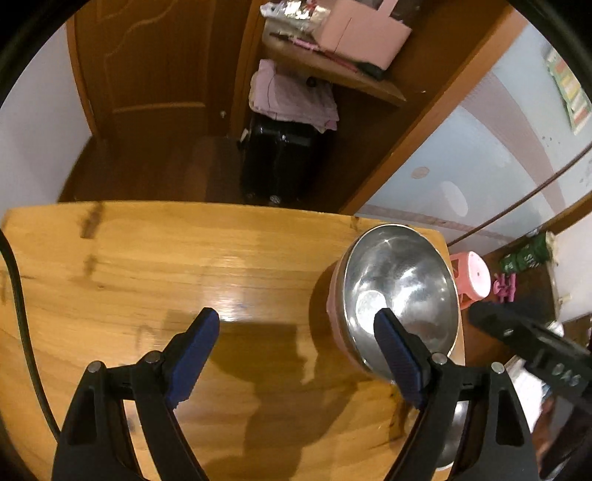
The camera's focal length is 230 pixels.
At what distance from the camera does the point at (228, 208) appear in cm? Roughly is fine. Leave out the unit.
21
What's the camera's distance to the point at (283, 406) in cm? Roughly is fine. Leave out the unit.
16
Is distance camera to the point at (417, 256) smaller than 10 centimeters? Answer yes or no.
No.
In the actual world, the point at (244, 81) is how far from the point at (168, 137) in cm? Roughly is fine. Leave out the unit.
52
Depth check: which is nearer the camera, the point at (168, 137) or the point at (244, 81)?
point at (244, 81)
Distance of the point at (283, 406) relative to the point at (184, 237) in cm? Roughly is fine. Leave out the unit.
17
